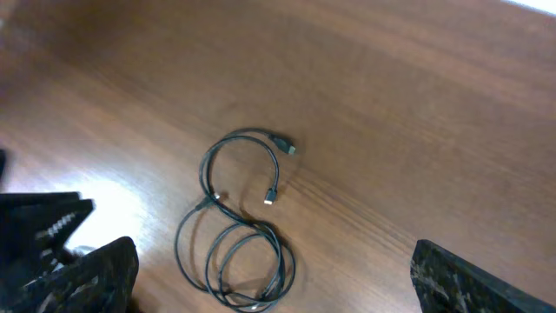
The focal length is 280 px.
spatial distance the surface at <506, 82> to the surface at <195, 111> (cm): 50
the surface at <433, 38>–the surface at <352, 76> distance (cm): 14
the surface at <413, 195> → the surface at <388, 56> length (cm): 22
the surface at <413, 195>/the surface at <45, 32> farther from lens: surface at <45, 32>
